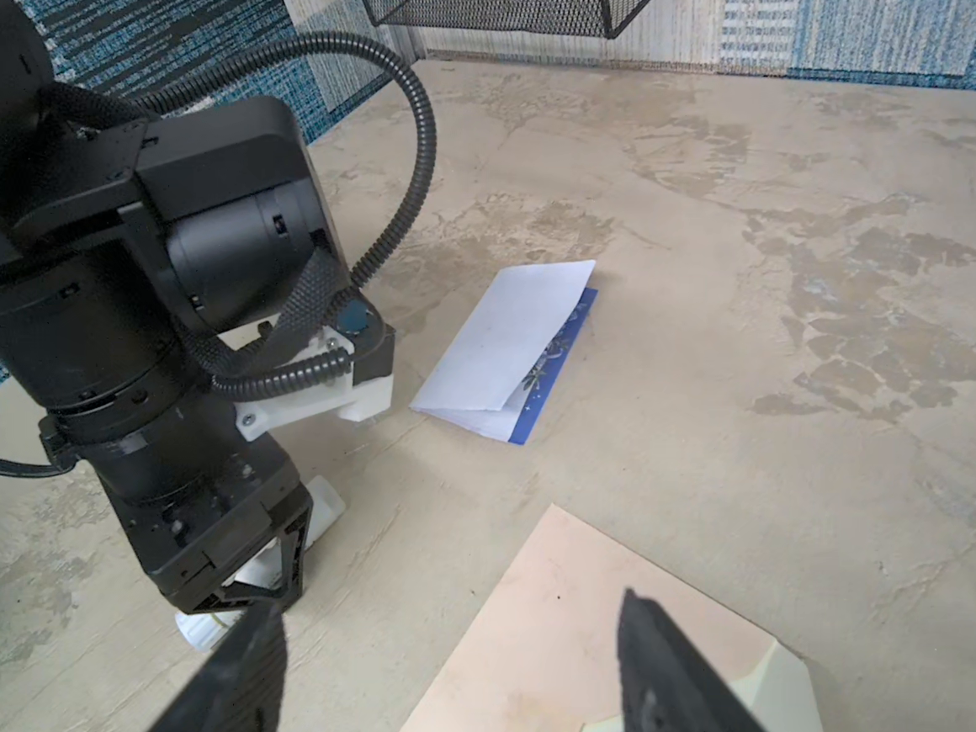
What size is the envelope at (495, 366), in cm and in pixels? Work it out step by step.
Real span ≈ 12.5 cm
Endpoints: (466, 428), (544, 264)
Span in pixels = √((544 - 466)² + (428 - 264)²) = 182 px
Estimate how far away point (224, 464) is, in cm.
24.3
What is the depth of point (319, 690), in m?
0.273
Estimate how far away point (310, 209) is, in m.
0.191
